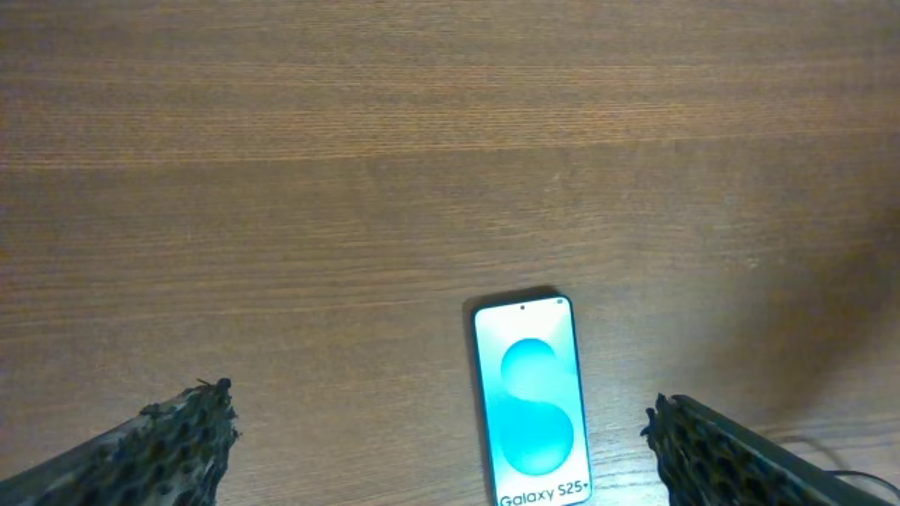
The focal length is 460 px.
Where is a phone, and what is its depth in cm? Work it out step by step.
Position in the image: (526, 349)
Edges: (483, 408), (581, 397)
Apparent size = √((581 - 483)² + (408 - 397)²) = 99 px
Real size ≈ 7.4 cm
Distance = focal length × real size / apparent size = 460 × 7.4 / 99 = 34.4 cm
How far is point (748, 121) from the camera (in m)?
0.370
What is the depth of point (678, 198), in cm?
36.0
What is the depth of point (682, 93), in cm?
36.0
